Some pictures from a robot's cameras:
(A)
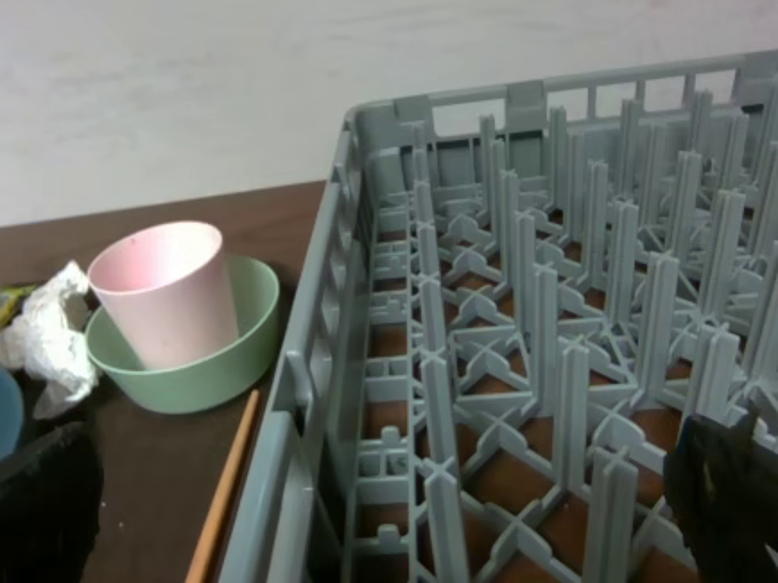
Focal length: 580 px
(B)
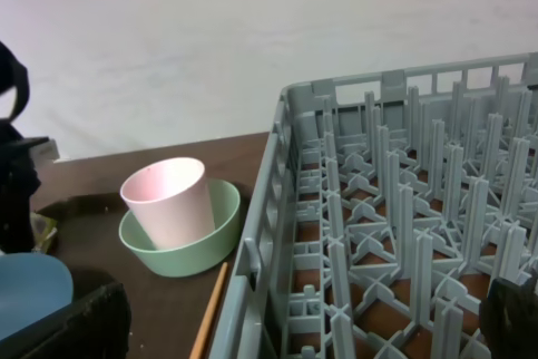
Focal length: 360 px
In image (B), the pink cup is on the left.
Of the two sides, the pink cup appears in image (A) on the left.
